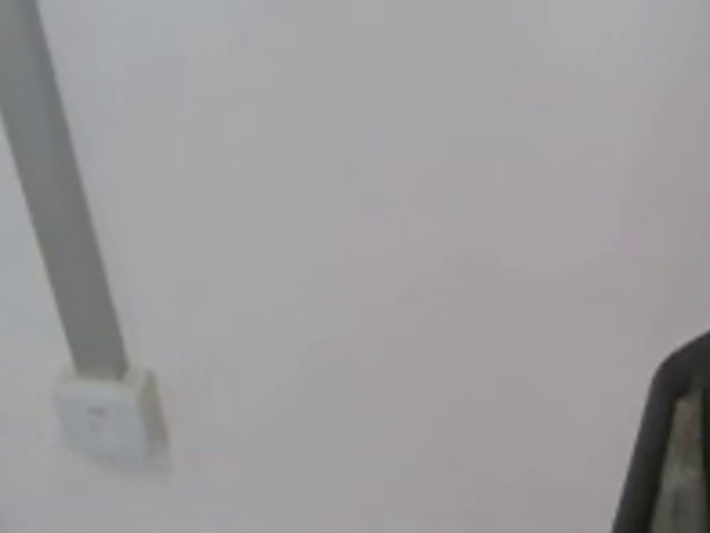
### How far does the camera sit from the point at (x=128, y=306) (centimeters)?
Roughly 90.1 cm from the viewpoint.

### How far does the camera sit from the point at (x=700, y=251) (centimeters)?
Roughly 78.0 cm from the viewpoint.

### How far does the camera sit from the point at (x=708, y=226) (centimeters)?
Roughly 76.9 cm from the viewpoint.

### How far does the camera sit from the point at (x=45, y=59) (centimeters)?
Roughly 80.5 cm from the viewpoint.

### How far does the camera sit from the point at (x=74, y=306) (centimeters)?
Roughly 89.2 cm from the viewpoint.

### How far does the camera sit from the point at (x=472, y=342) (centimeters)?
Roughly 86.0 cm from the viewpoint.

